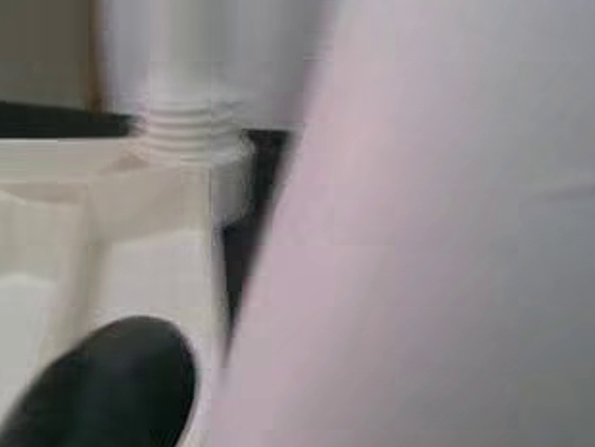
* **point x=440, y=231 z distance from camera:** 54 mm
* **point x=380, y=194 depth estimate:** 56 mm
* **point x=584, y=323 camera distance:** 54 mm
